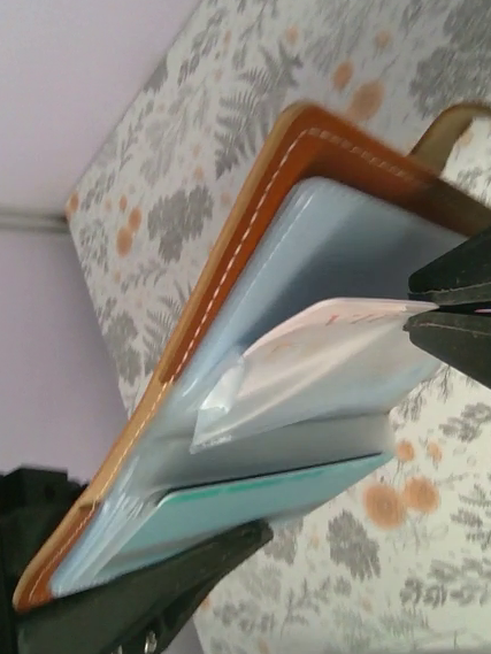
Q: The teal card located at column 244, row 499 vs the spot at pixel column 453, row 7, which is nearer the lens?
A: Comparing the teal card located at column 244, row 499 and the spot at pixel column 453, row 7, the smaller distance from the camera belongs to the teal card located at column 244, row 499.
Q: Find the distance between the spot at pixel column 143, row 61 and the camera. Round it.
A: The distance from the camera to the spot at pixel column 143, row 61 is 25 inches.
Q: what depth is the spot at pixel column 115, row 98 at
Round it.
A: Looking through the camera, the spot at pixel column 115, row 98 is about 26 inches away.
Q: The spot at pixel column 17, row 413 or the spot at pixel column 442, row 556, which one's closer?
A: The spot at pixel column 442, row 556 and the spot at pixel column 17, row 413 differ in depth, and the closer of them is the spot at pixel column 442, row 556.
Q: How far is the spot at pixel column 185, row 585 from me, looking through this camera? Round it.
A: In this image, the depth of the spot at pixel column 185, row 585 is roughly 6 inches.
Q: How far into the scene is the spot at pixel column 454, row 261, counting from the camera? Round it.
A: The distance from the camera to the spot at pixel column 454, row 261 is 3 inches.
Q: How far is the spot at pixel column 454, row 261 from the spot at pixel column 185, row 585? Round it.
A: The 3D distance between the spot at pixel column 454, row 261 and the spot at pixel column 185, row 585 comes to 5 inches.
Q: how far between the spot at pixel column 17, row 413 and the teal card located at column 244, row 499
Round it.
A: The estimated distance from the teal card located at column 244, row 499 to the spot at pixel column 17, row 413 is 24 inches.
